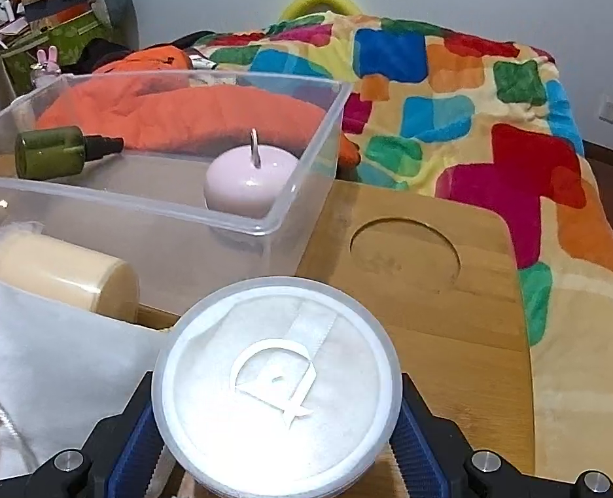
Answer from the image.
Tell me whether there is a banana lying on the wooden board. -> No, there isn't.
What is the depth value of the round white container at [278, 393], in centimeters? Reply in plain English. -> The camera is 9.3cm from the round white container at [278, 393].
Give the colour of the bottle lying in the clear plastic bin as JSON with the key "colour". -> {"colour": "green"}
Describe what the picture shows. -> A gripper is at a round white-topped object above a wooden board, next to a clear plastic bin holding a few items, with a colourful patterned blanket behind.
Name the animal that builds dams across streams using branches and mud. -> Beavers build dams across streams using branches and mud.
